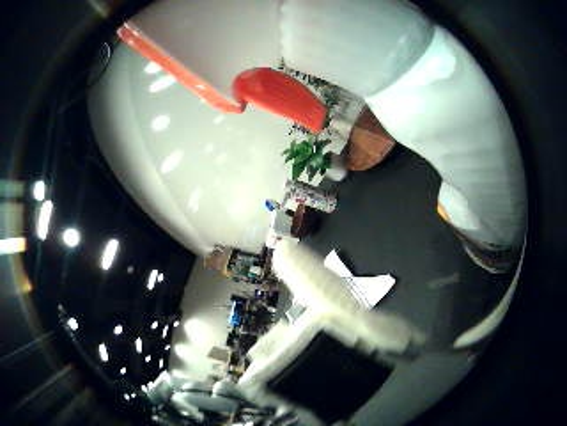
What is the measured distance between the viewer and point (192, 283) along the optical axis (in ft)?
16.46

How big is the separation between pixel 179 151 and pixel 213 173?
32.5 centimetres

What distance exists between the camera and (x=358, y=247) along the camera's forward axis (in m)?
0.30

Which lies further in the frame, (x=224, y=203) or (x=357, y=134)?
(x=224, y=203)

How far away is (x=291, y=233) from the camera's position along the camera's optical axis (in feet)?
2.18

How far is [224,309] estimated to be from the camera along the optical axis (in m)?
4.51

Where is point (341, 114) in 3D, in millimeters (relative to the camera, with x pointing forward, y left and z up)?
(463, -250, 406)

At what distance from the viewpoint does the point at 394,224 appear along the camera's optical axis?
8.34 inches

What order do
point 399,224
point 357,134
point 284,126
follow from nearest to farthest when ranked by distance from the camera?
point 399,224
point 357,134
point 284,126

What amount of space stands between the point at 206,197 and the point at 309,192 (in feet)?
3.79

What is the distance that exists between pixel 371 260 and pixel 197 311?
701.8 centimetres

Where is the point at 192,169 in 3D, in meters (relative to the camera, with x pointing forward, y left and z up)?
(0.943, 0.734, 0.334)

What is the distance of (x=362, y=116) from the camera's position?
1.138 ft

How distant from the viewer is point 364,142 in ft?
1.06

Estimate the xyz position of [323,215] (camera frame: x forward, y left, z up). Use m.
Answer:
(0.570, -0.179, -0.023)

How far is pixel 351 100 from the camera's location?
0.40 m

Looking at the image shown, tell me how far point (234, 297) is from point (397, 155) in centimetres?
607.8

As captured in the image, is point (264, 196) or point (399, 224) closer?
point (399, 224)

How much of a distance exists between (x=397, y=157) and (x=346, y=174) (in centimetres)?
21.5

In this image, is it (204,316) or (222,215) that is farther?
(204,316)

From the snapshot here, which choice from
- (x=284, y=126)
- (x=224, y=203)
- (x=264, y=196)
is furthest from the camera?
(x=224, y=203)

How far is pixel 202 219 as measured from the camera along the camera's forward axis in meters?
1.71

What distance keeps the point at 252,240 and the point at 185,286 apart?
5.86 meters
